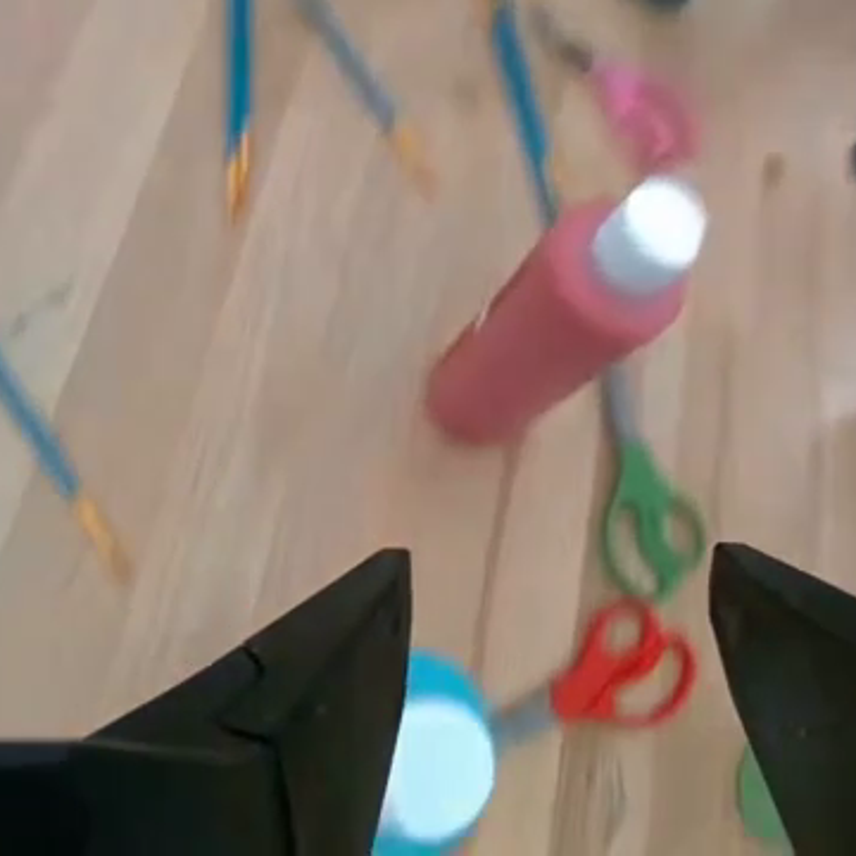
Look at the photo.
Question: Give me the width of the white cap @ column 650, row 236, please. Measure in cm. Leave out the unit.
Answer: 3.7

Question: Let's figure out how wide the pink-red bottle is. Measure in cm. Leave out the unit.
Answer: 4.6

